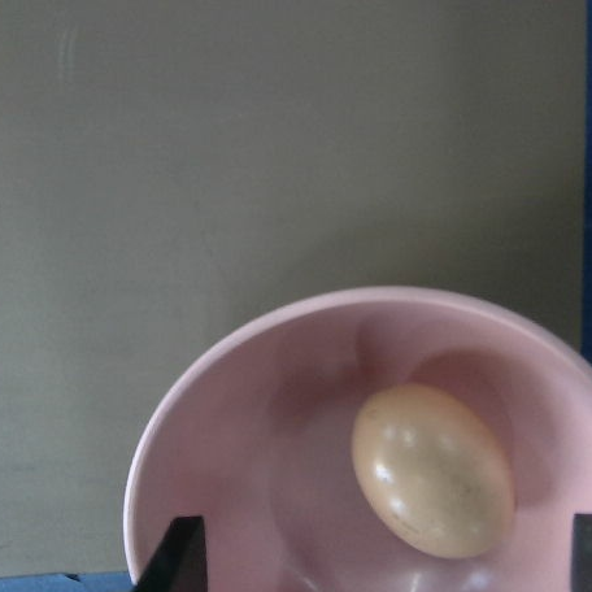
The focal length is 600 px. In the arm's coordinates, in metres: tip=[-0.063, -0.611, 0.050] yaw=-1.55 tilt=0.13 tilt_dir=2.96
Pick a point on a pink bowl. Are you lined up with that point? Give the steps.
Pink bowl: pixel (244, 447)
Where the gripper would land: (382, 503)
Gap right in the picture ≈ -0.043 m
Gap up in the picture ≈ 0.009 m
Picture right, in the arm's axes = (cos(yaw), sin(yaw)) = (cos(-1.55), sin(-1.55)) = (0.021, -1.000)
Picture up, in the arm's axes = (-sin(yaw), cos(yaw)) = (1.000, 0.021)
Move = gap right × picture right + gap up × picture up = -0.043 × (0.021, -1.000) + 0.009 × (1.000, 0.021) = (0.008, 0.043) m
Target = tip + move = (-0.063, -0.611) + (0.008, 0.043) = (-0.055, -0.568) m
Length of the move = √(0.008² + 0.043²) = 0.044 m
Lined up (within 0.02 m)? 0.044 ≥ 0.02, so no
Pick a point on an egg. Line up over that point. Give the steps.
Egg: pixel (431, 464)
Where the gripper would land: (382, 503)
Gap right in the picture ≈ 0.013 m
Gap up in the picture ≈ 0.013 m
Picture right, in the arm's axes = (cos(yaw), sin(yaw)) = (cos(-1.55), sin(-1.55)) = (0.021, -1.000)
Picture up, in the arm's axes = (-sin(yaw), cos(yaw)) = (1.000, 0.021)
Move = gap right × picture right + gap up × picture up = 0.013 × (0.021, -1.000) + 0.013 × (1.000, 0.021) = (0.013, -0.013) m
Target = tip + move = (-0.063, -0.611) + (0.013, -0.013) = (-0.050, -0.624) m
Length of the move = √(0.013² + (-0.013)²) = 0.018 m
Lined up before the move (within 0.02 m)? 0.018 < 0.02, so yes
